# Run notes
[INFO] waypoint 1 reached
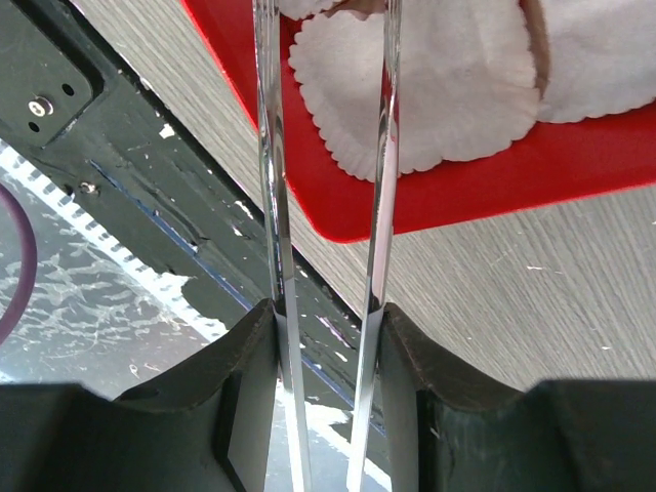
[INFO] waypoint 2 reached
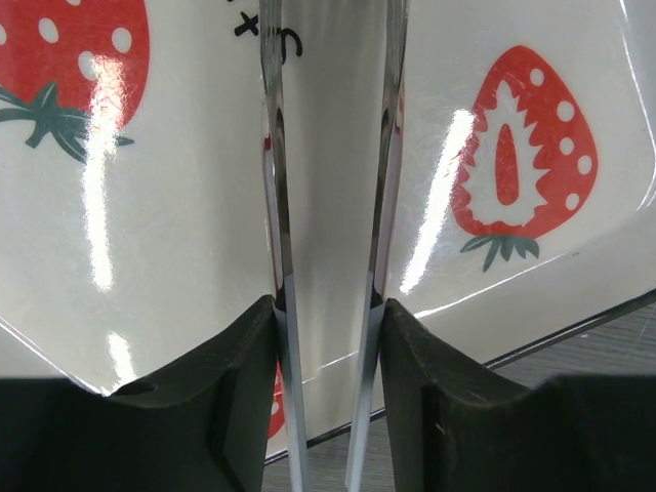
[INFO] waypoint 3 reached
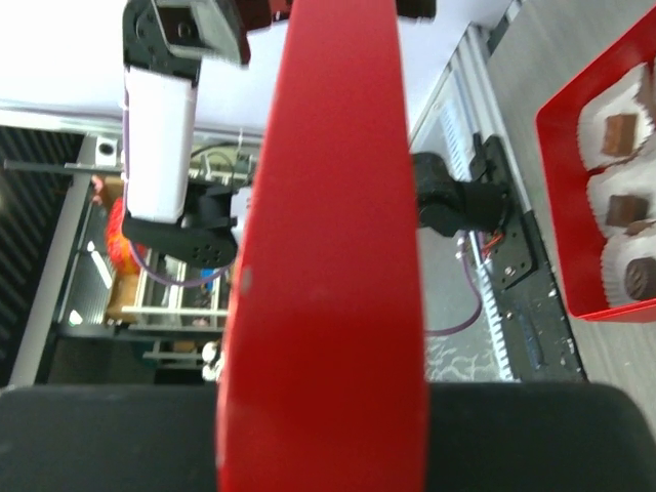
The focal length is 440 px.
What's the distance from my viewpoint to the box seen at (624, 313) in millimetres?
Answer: Roughly 315 mm
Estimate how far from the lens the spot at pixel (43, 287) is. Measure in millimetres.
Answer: Roughly 4068 mm
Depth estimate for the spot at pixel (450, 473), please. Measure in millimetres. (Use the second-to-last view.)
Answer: Roughly 60 mm
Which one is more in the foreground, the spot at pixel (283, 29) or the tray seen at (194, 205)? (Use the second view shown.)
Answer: The spot at pixel (283, 29)
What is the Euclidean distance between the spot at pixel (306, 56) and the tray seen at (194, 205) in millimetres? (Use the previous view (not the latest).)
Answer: Roughly 58 mm
